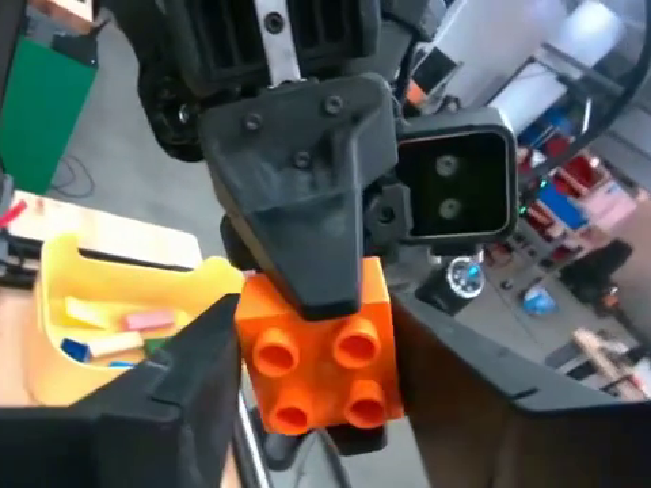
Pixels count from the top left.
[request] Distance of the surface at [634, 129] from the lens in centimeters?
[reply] 484.8
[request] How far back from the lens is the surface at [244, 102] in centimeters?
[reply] 12.3
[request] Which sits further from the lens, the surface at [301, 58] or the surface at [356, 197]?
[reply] surface at [301, 58]
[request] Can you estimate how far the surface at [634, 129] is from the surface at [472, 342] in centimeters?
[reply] 584.2
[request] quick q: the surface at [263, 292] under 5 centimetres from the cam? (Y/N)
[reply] N
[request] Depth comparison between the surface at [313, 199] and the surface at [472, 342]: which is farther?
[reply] surface at [313, 199]
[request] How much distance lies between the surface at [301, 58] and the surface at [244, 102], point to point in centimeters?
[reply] 2.8
